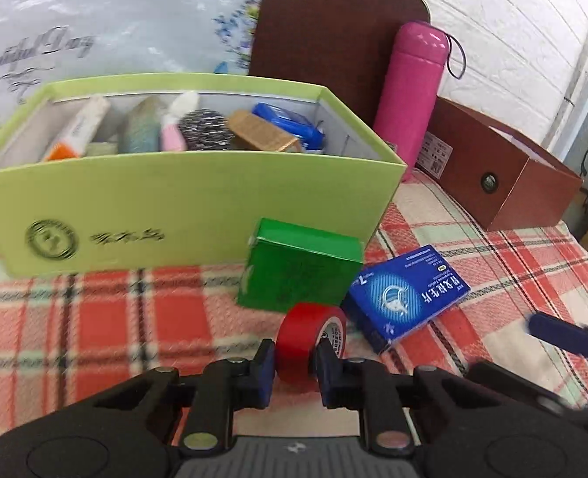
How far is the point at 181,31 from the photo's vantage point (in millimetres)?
253

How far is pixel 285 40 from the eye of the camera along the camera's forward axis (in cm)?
29.6

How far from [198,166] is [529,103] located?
0.673 m

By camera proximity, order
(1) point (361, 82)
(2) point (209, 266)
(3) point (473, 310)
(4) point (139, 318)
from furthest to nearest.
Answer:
1. (1) point (361, 82)
2. (3) point (473, 310)
3. (2) point (209, 266)
4. (4) point (139, 318)

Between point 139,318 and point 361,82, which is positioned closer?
point 139,318

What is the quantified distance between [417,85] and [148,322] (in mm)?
348

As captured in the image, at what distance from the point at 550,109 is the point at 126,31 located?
31.43 inches

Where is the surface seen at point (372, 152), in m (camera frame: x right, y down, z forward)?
(0.060, -0.067, 0.243)

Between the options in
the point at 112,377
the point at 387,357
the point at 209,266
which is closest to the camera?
the point at 112,377

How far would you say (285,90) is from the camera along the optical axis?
304mm

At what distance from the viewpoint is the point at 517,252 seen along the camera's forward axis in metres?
0.349

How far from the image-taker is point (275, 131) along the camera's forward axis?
229mm

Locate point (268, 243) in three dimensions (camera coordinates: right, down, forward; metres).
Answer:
(-0.014, 0.002, 0.171)

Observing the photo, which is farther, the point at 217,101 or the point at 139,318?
the point at 217,101

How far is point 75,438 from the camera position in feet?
0.157

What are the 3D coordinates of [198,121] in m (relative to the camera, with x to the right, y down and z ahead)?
(-0.067, -0.083, 0.212)

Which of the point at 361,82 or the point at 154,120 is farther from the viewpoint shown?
the point at 361,82

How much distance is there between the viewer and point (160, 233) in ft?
0.618

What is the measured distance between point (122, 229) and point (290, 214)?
0.347 ft

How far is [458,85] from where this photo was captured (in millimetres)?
427

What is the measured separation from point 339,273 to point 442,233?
0.652ft

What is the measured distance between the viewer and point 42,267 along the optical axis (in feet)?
0.558

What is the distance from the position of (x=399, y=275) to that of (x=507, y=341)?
12.7 centimetres
